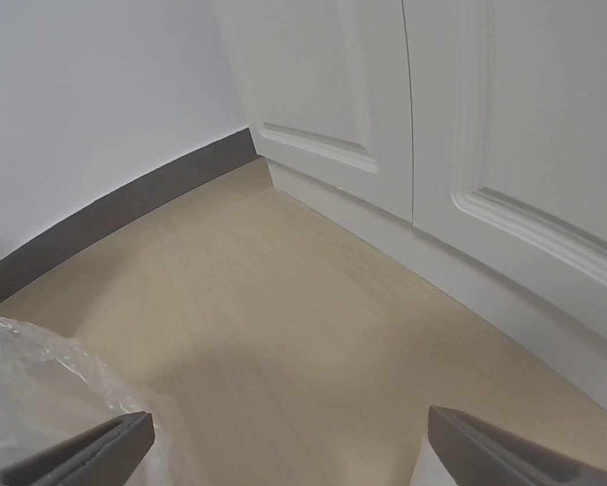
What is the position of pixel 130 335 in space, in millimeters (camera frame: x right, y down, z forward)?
(-257, 135, 392)

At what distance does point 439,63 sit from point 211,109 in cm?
63.2

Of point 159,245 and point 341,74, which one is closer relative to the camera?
point 341,74

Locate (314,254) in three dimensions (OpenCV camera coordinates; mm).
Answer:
(17, 17, 458)

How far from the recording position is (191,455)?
0.246m

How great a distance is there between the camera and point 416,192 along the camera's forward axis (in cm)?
29.5

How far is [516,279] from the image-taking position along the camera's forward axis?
0.229 meters

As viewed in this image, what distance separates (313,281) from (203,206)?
0.379m

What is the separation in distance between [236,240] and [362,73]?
0.351m

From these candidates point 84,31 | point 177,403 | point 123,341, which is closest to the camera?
point 177,403

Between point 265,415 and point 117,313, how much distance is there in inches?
12.62

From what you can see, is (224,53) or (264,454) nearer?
(264,454)

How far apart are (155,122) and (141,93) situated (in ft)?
0.246

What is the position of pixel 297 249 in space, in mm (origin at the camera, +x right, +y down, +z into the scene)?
(-9, 10, 476)

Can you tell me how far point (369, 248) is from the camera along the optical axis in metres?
0.443

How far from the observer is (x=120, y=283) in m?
0.502

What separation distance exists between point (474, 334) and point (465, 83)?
247 millimetres

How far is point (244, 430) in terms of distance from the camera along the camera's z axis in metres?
0.263

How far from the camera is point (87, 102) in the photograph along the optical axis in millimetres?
534

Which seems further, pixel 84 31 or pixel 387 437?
pixel 84 31

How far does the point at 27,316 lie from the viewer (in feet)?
1.577

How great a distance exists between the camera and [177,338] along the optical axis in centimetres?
37.4

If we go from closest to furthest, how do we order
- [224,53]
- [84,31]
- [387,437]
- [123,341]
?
[387,437]
[123,341]
[84,31]
[224,53]
